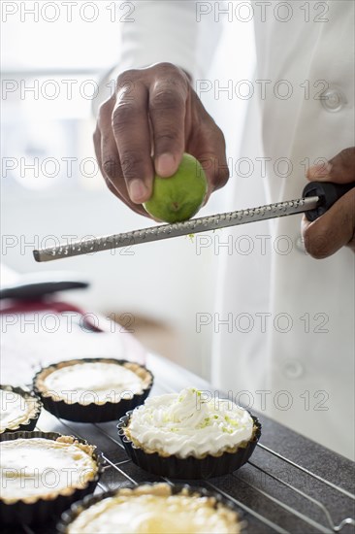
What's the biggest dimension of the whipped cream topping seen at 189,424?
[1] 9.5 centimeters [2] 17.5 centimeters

[1] 9.5 centimeters

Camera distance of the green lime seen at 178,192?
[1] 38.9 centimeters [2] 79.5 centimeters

[2] 79.5 centimeters

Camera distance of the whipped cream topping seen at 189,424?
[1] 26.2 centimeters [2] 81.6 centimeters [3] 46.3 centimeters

[2] 81.6 centimeters

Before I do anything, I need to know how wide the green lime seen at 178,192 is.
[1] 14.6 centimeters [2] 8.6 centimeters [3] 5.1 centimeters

[3] 5.1 centimeters

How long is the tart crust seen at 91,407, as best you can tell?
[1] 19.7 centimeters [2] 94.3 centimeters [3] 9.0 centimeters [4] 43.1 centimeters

[3] 9.0 centimeters

